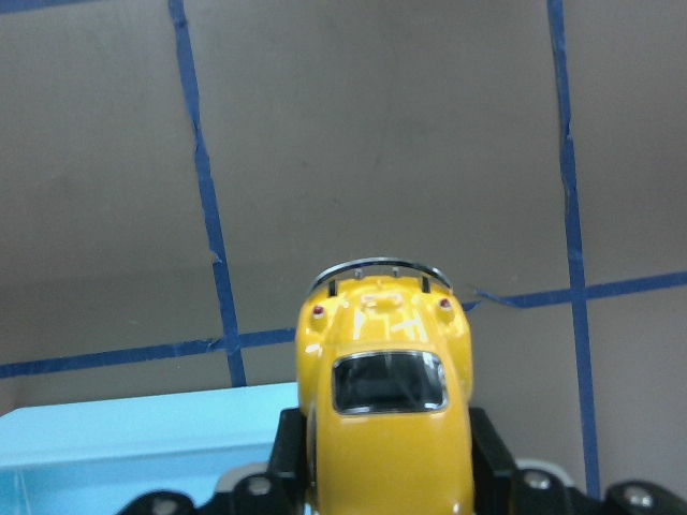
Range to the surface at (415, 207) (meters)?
0.330 meters
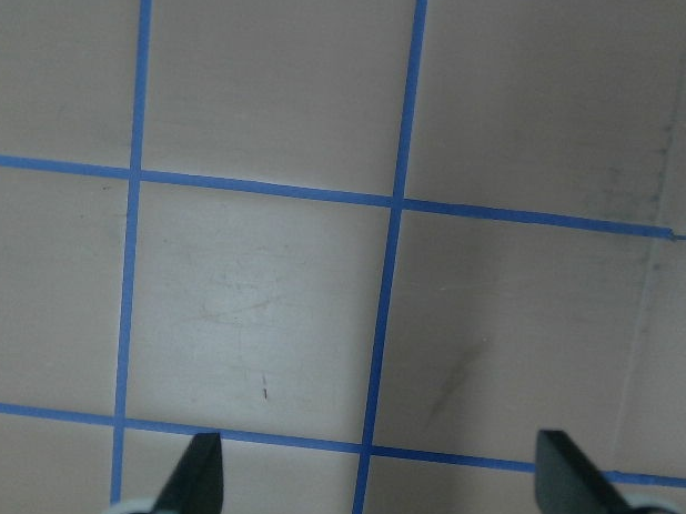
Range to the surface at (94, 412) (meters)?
0.503 meters
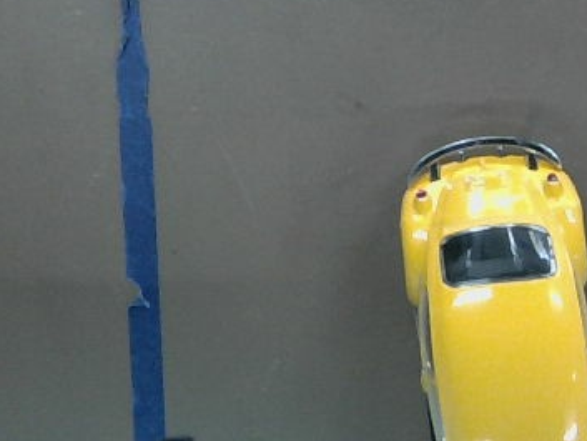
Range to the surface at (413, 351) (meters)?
0.224 meters
